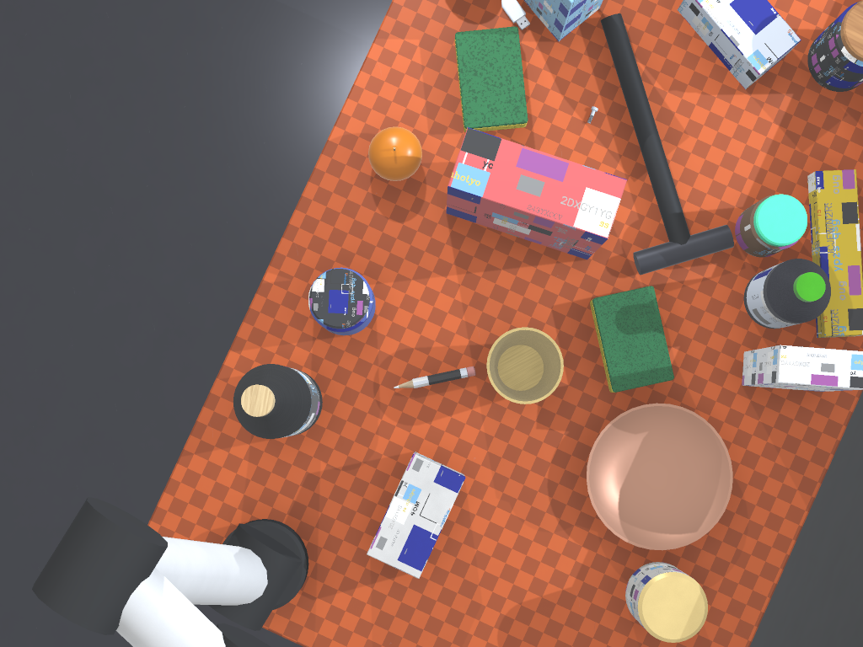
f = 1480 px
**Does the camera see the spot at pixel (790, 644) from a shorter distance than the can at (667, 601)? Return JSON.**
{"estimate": false}

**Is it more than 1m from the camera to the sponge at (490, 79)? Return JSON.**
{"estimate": true}

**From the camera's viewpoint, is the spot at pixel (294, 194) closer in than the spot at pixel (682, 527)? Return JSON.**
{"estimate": false}

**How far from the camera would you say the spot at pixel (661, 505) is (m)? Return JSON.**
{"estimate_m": 1.66}

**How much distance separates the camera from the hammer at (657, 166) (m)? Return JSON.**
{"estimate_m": 1.66}

